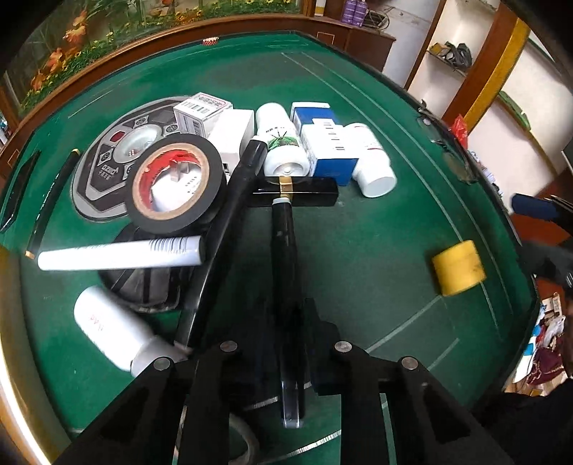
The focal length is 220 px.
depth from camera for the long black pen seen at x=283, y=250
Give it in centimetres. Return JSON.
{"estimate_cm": 12.8}

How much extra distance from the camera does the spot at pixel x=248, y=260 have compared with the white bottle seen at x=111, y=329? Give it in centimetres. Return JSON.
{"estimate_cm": 5.6}

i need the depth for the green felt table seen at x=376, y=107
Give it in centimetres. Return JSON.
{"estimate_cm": 24.1}

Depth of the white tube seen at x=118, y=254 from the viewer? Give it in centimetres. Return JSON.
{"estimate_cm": 9.6}

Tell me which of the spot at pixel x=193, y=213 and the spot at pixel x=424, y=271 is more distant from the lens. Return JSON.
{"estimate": "spot at pixel x=424, y=271"}

